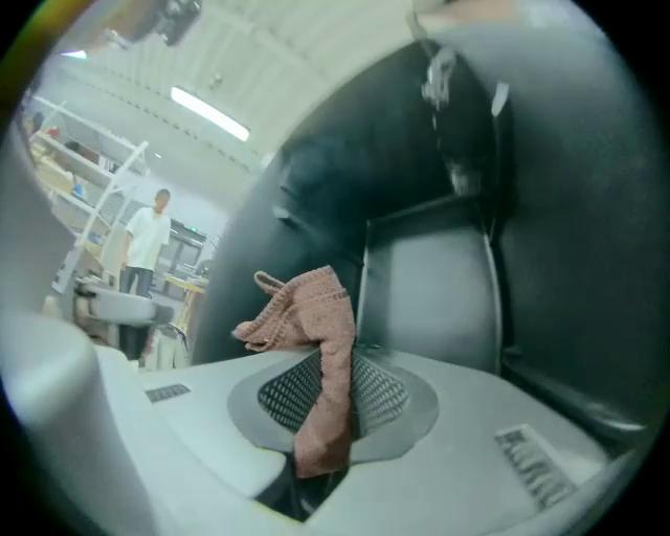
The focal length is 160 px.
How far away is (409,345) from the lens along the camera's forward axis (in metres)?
0.27

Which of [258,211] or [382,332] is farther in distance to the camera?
[382,332]

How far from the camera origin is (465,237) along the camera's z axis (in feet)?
0.87

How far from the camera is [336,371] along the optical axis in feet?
0.30

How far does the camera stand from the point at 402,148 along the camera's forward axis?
0.23m

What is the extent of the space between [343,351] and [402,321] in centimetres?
25.3

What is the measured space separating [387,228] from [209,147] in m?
3.12

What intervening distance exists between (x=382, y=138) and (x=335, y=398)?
0.34 m

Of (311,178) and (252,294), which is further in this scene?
(311,178)

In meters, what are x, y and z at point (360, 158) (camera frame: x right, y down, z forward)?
(0.046, -0.203, 0.267)

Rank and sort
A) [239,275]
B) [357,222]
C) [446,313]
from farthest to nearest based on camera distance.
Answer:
[357,222], [446,313], [239,275]

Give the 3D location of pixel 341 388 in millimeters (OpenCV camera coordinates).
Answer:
(3, 82, 89)

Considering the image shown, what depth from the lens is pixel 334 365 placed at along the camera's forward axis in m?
0.09

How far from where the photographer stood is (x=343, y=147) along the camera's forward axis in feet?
0.82

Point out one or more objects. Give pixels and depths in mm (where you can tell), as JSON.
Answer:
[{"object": "pinkish-brown cloth", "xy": [315, 315], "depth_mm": 97}, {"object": "person", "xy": [148, 246]}]

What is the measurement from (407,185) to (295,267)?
28.7cm

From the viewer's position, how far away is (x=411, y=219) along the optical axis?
360 mm

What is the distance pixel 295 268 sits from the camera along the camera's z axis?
0.26 m
